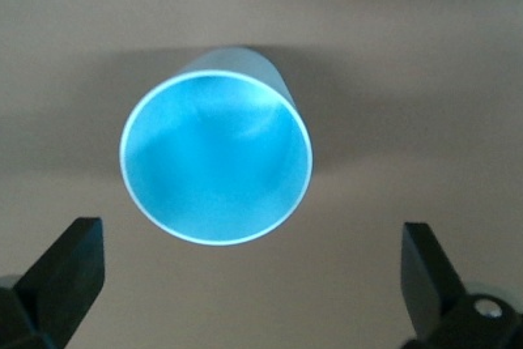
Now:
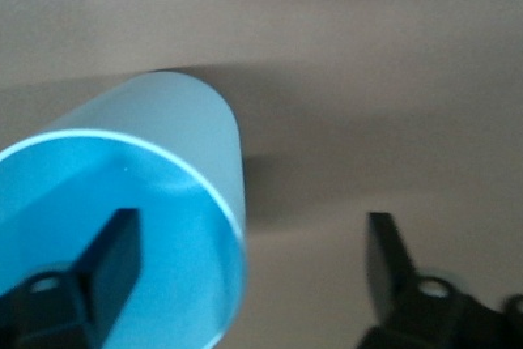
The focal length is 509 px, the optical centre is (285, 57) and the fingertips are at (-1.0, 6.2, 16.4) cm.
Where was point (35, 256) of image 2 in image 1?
[163, 173]
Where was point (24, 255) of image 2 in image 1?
[157, 171]
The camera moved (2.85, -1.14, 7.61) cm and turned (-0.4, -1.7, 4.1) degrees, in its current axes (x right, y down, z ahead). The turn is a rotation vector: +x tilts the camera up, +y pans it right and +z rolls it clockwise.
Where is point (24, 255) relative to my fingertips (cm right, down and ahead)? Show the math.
In image 1: (157, 171)
Lens distortion: small
With the camera's turn undone = (157, 171) rotated by (0.4, 1.7, -4.1) degrees = (181, 175)
Shift in x = 181 - 24 = 157 px
Pixels from centre = 181 - 285 = -104 px
Depth = (focal length × move right - pixels from centre × move ahead) / shift = (509 × 2.85 - (-104) × 7.61) / 157 = (1450.65 - (-791.44)) / 157 = 2242.09 / 157 = 14.3 cm
Right of the camera = (x - centre x) × depth / focal length = (24 - 285) × 14.3 / 509 = -7.3 cm
Down from the camera = (y - centre y) × depth / focal length = (255 - 57) × 14.3 / 509 = 5.6 cm
From the fingertips = (right, down, depth) - fingertips = (-7.3, 5.6, 14.3) - (-1.0, 6.2, 16.4) = (-6.3, -0.6, -2.1) cm
Would closing now pinch that exact spot? no
